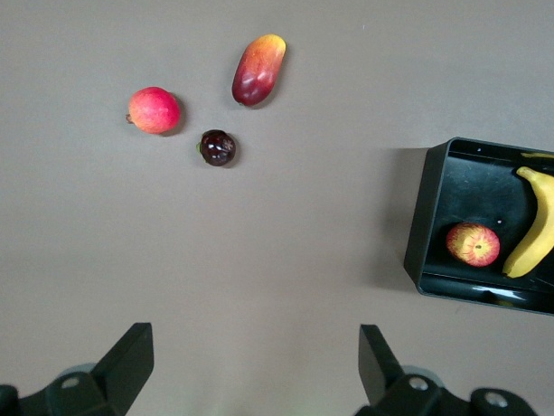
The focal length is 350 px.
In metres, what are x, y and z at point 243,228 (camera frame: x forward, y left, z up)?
(0.637, 0.061, -0.037)

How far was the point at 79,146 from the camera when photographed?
633 millimetres

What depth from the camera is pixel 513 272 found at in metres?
0.60

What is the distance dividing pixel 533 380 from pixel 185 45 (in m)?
0.88

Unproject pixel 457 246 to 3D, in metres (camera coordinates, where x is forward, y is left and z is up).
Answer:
(0.568, -0.295, -0.063)

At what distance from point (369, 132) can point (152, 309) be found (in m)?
0.52

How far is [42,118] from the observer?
62.9 centimetres

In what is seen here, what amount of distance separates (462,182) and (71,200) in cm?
70.7

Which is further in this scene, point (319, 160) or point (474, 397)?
point (319, 160)

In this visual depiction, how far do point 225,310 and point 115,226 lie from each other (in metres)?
0.26

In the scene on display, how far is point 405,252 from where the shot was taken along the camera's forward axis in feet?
2.07

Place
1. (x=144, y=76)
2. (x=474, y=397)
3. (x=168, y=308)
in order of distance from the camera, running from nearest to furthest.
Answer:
(x=474, y=397) < (x=144, y=76) < (x=168, y=308)

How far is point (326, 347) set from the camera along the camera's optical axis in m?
0.66

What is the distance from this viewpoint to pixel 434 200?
526 mm

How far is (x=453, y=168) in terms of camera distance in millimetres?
608

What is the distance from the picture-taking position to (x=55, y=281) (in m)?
0.67

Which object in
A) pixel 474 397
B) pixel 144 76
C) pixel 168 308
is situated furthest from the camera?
pixel 168 308

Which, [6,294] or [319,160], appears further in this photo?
[6,294]

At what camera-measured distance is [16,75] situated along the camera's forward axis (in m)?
0.62

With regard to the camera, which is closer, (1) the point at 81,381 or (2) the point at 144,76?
(1) the point at 81,381

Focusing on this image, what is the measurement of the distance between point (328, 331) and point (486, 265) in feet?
1.02

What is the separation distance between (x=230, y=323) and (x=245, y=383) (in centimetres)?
12.8

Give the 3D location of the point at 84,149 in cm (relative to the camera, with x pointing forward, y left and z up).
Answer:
(63.3, 35.0, 10.6)
